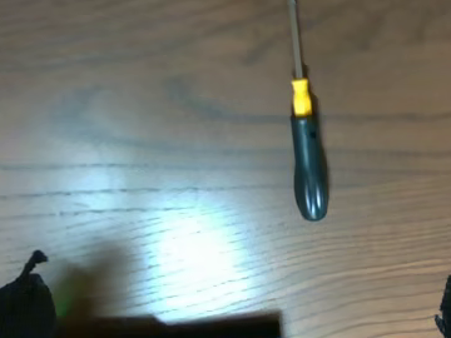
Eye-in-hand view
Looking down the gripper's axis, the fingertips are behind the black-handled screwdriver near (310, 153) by 0.173 metres.
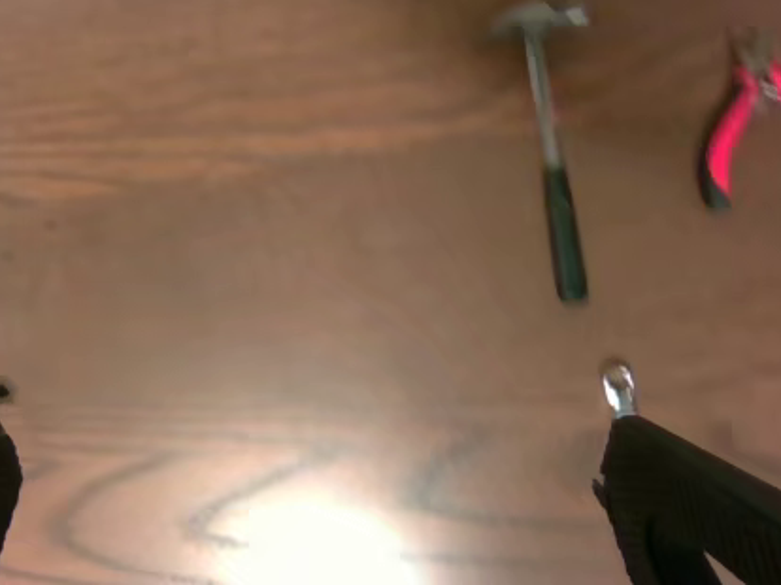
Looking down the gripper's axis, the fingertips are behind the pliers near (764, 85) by 0.283 metres.
